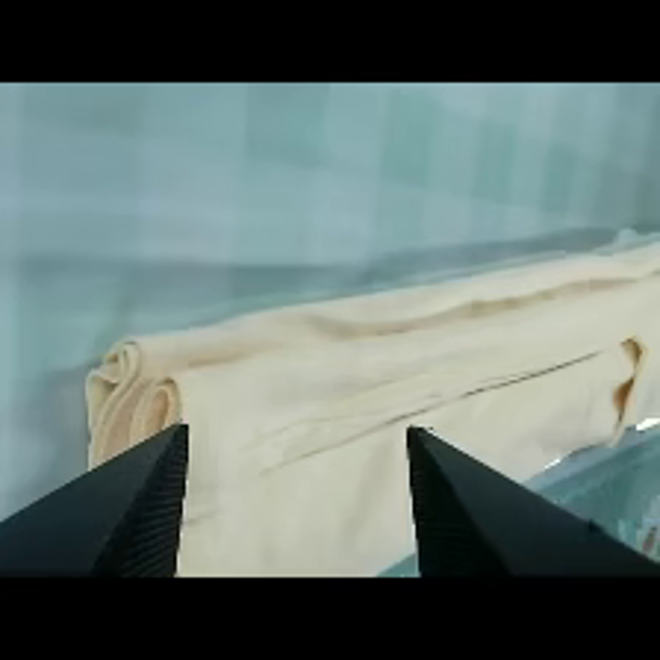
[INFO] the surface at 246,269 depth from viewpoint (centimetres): 27
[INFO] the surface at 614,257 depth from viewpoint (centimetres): 50
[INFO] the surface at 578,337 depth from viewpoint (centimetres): 47
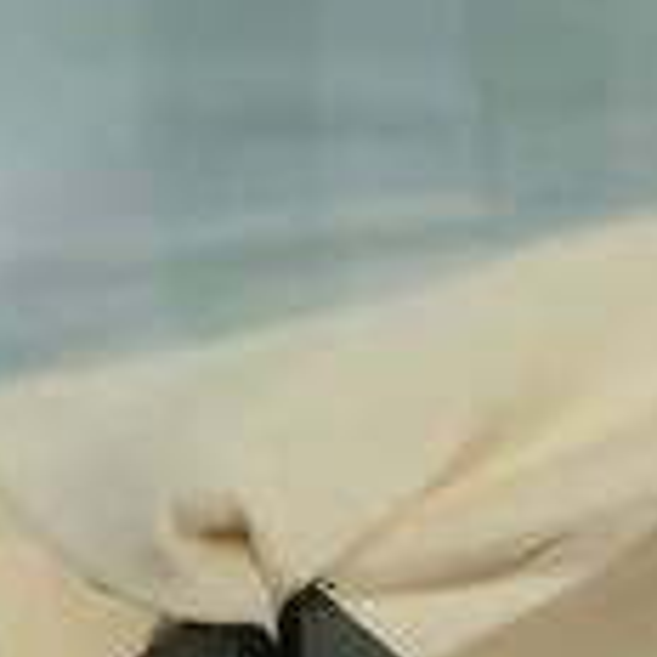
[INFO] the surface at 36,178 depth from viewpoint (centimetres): 28
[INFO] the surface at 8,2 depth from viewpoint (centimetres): 28
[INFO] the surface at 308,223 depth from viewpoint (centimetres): 30
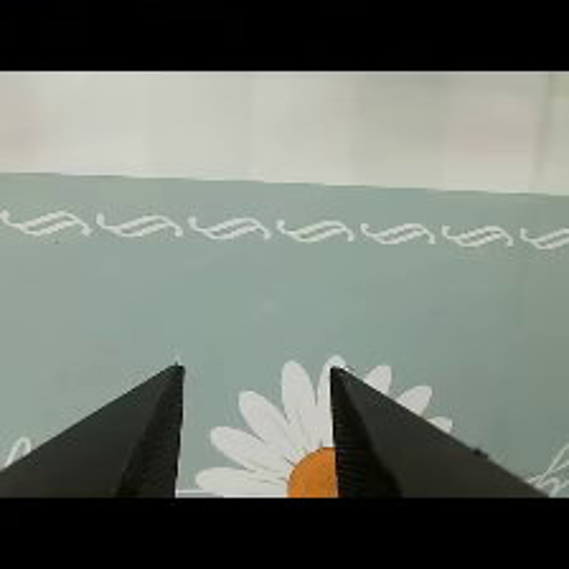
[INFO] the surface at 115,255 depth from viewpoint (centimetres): 23
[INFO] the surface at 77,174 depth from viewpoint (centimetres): 22
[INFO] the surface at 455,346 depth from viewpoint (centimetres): 26
